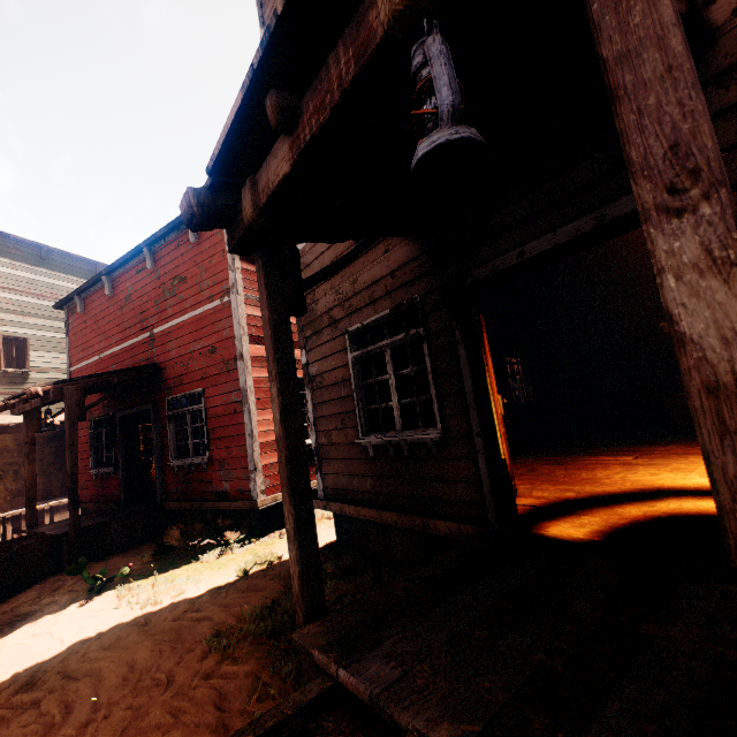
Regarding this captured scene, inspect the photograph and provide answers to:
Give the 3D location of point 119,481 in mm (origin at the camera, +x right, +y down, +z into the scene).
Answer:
(-6480, 2948, 9578)

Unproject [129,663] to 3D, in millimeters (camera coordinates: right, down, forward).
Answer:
(-2226, 2752, 3434)

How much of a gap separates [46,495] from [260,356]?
12740 mm

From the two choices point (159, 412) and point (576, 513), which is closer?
point (576, 513)

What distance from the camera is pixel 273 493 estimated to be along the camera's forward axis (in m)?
7.13

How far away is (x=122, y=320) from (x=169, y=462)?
4.16 meters

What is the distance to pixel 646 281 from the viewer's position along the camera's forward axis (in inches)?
309

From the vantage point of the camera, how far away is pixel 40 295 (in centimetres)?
1486

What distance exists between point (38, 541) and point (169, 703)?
5.95 m

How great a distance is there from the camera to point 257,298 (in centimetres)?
776

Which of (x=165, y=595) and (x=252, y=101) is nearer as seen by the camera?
(x=252, y=101)

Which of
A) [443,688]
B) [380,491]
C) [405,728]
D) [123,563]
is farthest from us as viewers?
[123,563]

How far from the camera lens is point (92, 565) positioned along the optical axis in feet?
22.0

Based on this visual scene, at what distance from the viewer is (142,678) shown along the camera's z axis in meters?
3.19

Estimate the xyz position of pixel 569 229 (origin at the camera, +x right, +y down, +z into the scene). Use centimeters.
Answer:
(143, -99, 263)

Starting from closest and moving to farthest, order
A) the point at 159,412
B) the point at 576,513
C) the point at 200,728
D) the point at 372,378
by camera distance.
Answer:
the point at 200,728 < the point at 576,513 < the point at 372,378 < the point at 159,412

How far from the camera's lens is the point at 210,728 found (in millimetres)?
2600

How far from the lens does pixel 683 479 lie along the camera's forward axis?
403 cm

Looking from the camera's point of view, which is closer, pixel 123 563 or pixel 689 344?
pixel 689 344

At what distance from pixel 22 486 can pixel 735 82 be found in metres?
19.2

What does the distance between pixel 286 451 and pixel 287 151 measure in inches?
68.3

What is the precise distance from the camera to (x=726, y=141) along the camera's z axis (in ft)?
6.79

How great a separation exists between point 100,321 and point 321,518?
8475mm
